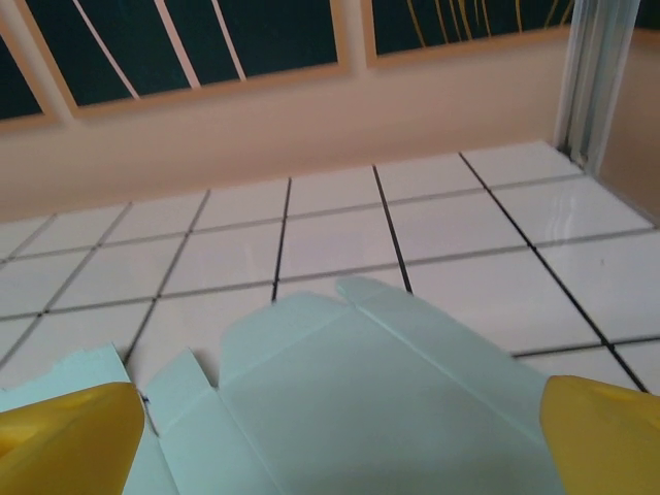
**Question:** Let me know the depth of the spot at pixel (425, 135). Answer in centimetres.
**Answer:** 49.1

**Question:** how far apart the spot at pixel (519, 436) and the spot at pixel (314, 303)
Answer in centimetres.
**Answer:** 15.3

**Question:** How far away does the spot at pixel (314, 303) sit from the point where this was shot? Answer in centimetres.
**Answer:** 29.6

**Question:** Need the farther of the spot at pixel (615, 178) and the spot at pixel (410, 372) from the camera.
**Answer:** spot at pixel (615, 178)

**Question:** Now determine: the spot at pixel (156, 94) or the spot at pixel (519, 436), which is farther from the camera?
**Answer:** spot at pixel (156, 94)

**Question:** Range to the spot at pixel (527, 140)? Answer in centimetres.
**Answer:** 49.3

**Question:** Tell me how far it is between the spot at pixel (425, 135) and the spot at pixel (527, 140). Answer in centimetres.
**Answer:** 12.6

